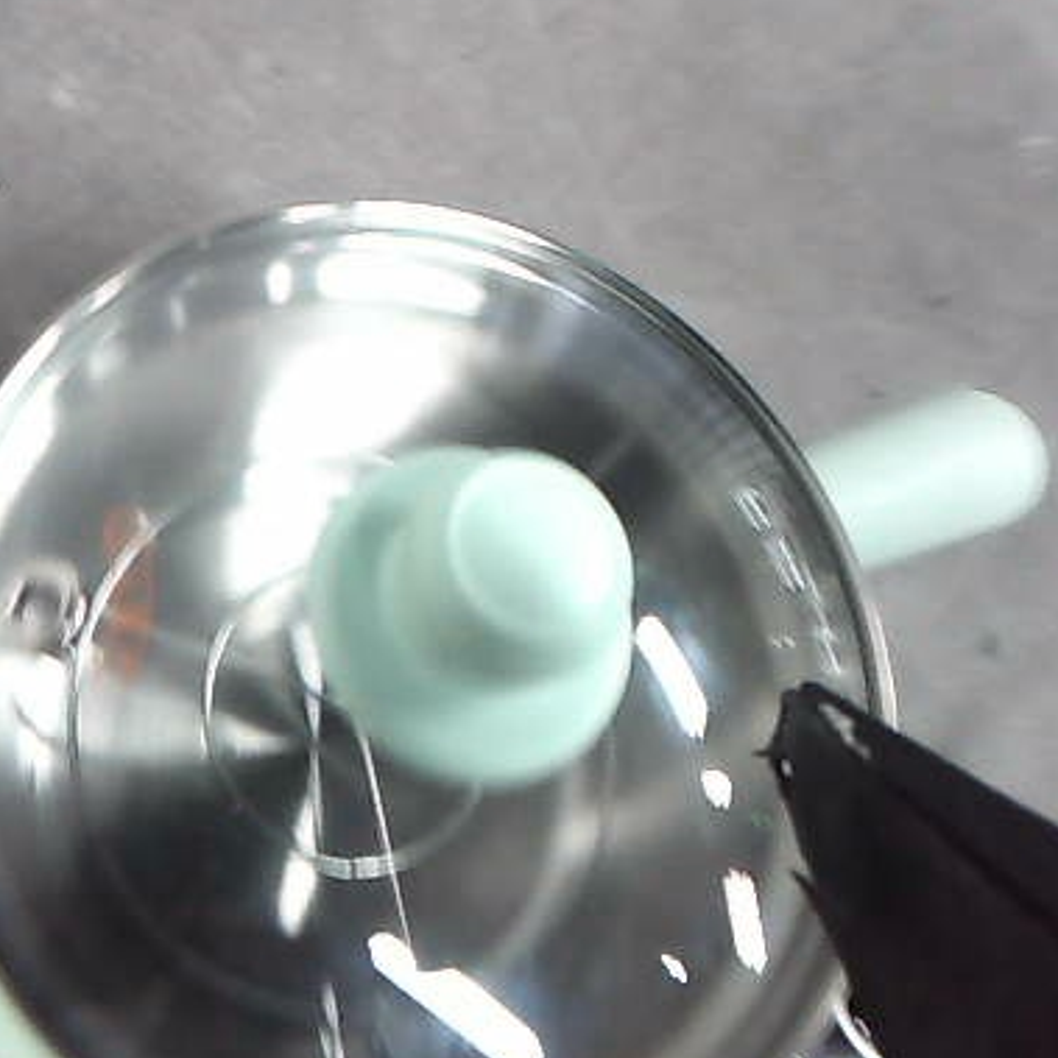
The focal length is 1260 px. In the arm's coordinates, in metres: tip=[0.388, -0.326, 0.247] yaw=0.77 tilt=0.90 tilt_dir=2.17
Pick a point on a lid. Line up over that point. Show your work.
Lid: pixel (406, 679)
Going straight down, the gripper lands at: (271, 884)
Error right in the image ≈ 0.014 m
Error up in the image ≈ 0.021 m
Image right, in the arm's axes = (cos(yaw), sin(yaw)) = (cos(0.77), sin(0.77)) = (0.718, 0.696)
Image up, in the arm's axes = (-sin(yaw), cos(yaw)) = (-0.696, 0.718)
Move = error right × image right + error up × image up = 0.014 × (0.718, 0.696) + 0.021 × (-0.696, 0.718) = (-0.005, 0.025) m
Goal = tip + move = (0.388, -0.326) + (-0.005, 0.025) = (0.383, -0.301) m
Distance to move = √((-0.005)² + 0.025²) = 0.025 m
Lined up to begin with (within 0.02 m)? 0.025 ≥ 0.02, so no
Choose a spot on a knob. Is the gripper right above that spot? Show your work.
Knob: pixel (475, 607)
Going straight down, the gripper lands at: (271, 884)
Error right in the image ≈ 0.019 m
Error up in the image ≈ 0.025 m
Image right, in the arm's axes = (cos(yaw), sin(yaw)) = (cos(0.77), sin(0.77)) = (0.718, 0.696)
Image up, in the arm's axes = (-sin(yaw), cos(yaw)) = (-0.696, 0.718)
Move = error right × image right + error up × image up = 0.019 × (0.718, 0.696) + 0.025 × (-0.696, 0.718) = (-0.004, 0.031) m
Goal = tip + move = (0.388, -0.326) + (-0.004, 0.031) = (0.384, -0.295) m
Distance to move = √((-0.004)² + 0.031²) = 0.031 m
Lined up (within 0.02 m)? 0.031 ≥ 0.02, so no
